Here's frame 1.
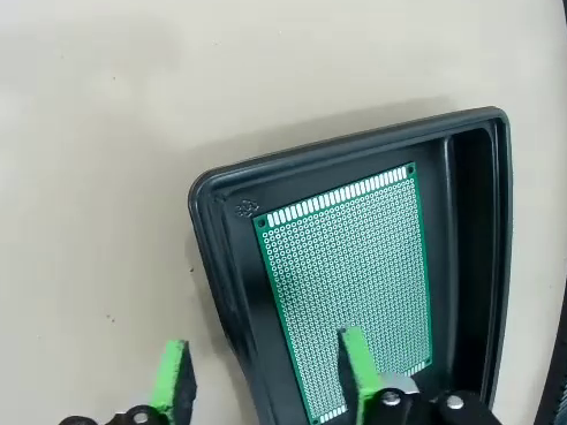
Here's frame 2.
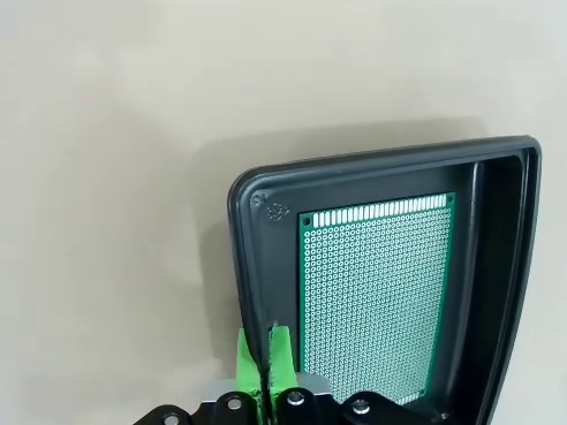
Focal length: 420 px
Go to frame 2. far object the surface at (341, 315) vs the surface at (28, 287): the surface at (341, 315)
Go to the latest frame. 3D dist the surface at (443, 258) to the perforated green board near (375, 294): 0.036 metres
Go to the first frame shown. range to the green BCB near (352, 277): 0.181 metres
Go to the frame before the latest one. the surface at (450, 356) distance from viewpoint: 0.221 metres
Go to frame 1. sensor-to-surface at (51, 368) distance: 0.139 metres
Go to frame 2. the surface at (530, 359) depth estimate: 0.277 metres
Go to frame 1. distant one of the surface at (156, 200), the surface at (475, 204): the surface at (475, 204)
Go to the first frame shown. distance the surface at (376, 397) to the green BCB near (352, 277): 0.084 metres
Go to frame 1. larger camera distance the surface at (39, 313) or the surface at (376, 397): the surface at (39, 313)
